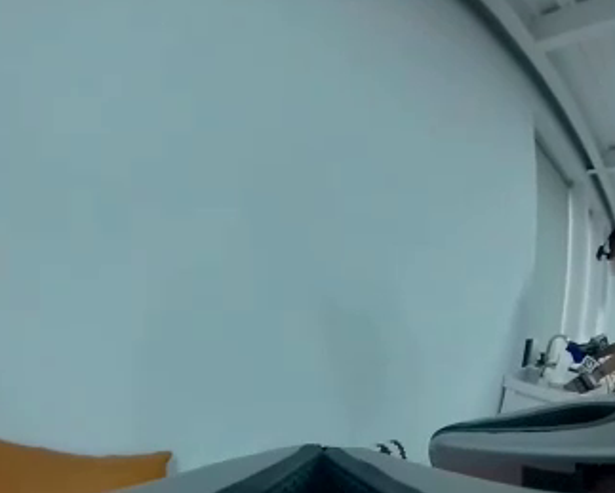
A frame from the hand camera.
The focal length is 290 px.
<question>Roughly how far is the surface at [566, 221] from the surface at [317, 223] in the actual scene? Give it in inches. Roughly is fine.</question>
<answer>97 inches.</answer>
<question>Seen from the camera, which is farther off, the surface at [191, 158] or the surface at [475, 366]?</question>
<answer>The surface at [475, 366].</answer>
<question>How far off is the surface at [317, 223] from whoever took this picture? Give it in inches. Roughly is fine.</question>
<answer>28 inches.</answer>
<question>Which lies at the greater depth: the surface at [307, 115] or the surface at [566, 221]?</question>
<answer>The surface at [566, 221].</answer>
<question>What distance separates the surface at [475, 366] from the surface at [337, 383]? Give it in inches. Roughly is fine.</question>
<answer>28 inches.</answer>
<question>Estimate the distance that separates the surface at [307, 115] and the surface at [225, 118]. Give it in inches. Roughly is fine.</question>
<answer>8 inches.</answer>
<question>Let me know the depth of the surface at [225, 118]. Give it in inches. Roughly is fine.</question>
<answer>24 inches.</answer>
